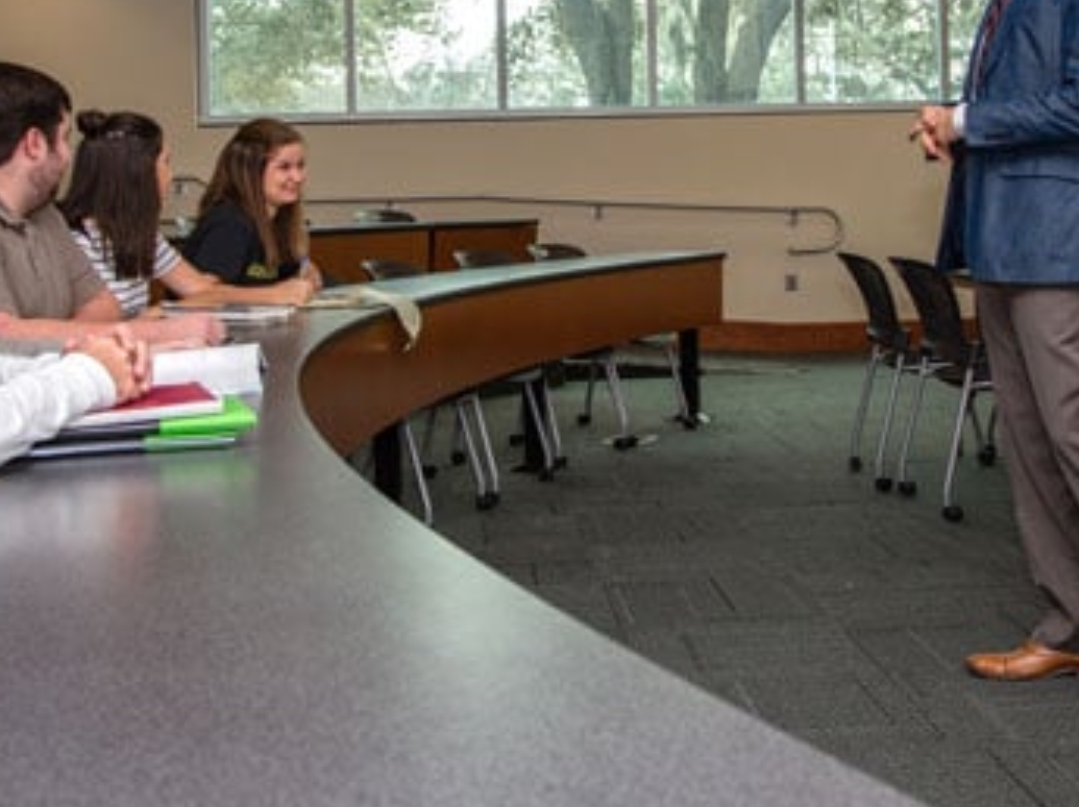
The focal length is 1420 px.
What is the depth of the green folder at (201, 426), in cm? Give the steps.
Edges: (148, 444), (256, 407)
Physical size: about 11.7 cm
Size in pixels = sqrt((256 - 148)^2 + (444 - 407)^2) = 114 px
Distance from the camera = focal length * physical size / size in pixels = 1420 * 11.7 / 114 = 145.7 cm
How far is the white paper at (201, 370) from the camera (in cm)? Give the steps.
Edges: (151, 370), (263, 370)
Physical size: about 14.6 cm
Size in pixels = 263 - 151 = 112 px
Distance from the camera = focal length * physical size / size in pixels = 1420 * 14.6 / 112 = 185.1 cm
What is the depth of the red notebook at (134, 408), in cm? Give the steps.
Edges: (63, 429), (220, 404)
Physical size: about 16.6 cm
Size in pixels = sqrt((220 - 63)^2 + (429 - 404)^2) = 159 px
Distance from the camera = focal length * physical size / size in pixels = 1420 * 16.6 / 159 = 148.3 cm
